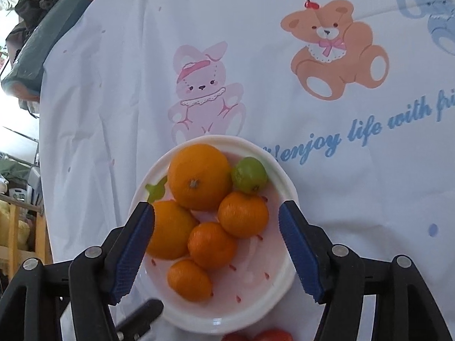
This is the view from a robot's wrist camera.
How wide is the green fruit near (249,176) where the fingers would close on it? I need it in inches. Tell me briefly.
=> roughly 1.2 inches
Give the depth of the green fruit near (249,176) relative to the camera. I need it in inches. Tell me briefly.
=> Estimated at 7.5 inches.
